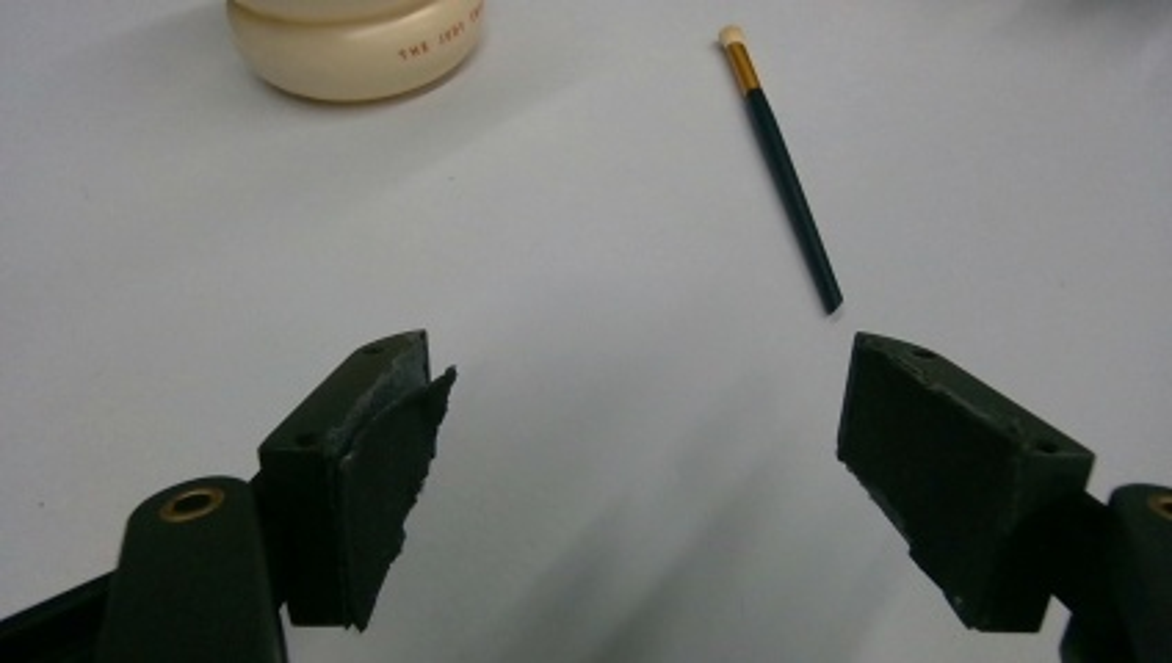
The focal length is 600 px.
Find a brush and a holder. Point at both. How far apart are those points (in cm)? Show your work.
Brush: at (783, 156), depth ≈ 21.9 cm
Holder: at (355, 48), depth ≈ 22.1 cm
Gap across the image ≈ 16.3 cm
Depth gap = 22.1 - 21.9 = 0.2 cm
Total distance = √(gap across the image² + depth gap²) = √(16.3² + 0.2²) = 16.3 cm
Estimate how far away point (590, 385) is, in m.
0.17
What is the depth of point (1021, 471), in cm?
6.6
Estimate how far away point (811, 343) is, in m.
0.18
